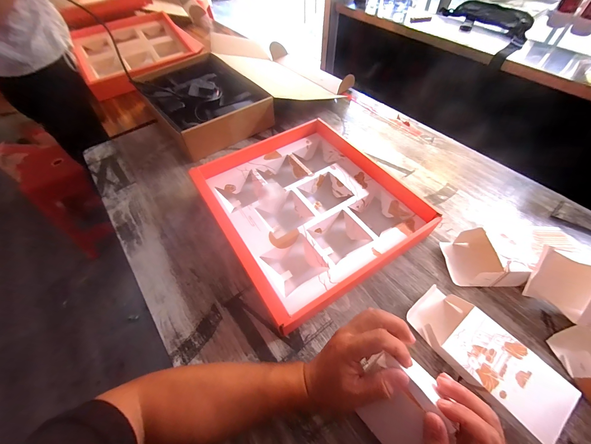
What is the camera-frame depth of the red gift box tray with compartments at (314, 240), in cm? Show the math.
Edges: (269, 313), (440, 214)
Real size across the view: about 39.9 cm
Size in the image = sqrt((440 - 269)^2 + (313 - 214)^2) = 198 px
Focal length: about 250 px
Distance = focal length * real size / size in the image = 250 * 39.9 / 198 = 50.4 cm
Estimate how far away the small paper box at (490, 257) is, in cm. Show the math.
Edges: (447, 269), (531, 269)
Real size across the view: about 14.5 cm
Size in the image = 531 - 447 = 84 px
Distance = focal length * real size / size in the image = 250 * 14.5 / 84 = 43.2 cm
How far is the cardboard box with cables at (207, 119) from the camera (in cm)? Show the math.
Edges: (165, 132), (263, 89)
Real size across the view: about 30.5 cm
Size in the image = sqrt((263 - 165)^2 + (132 - 89)^2) = 107 px
Distance = focal length * real size / size in the image = 250 * 30.5 / 107 = 71.3 cm
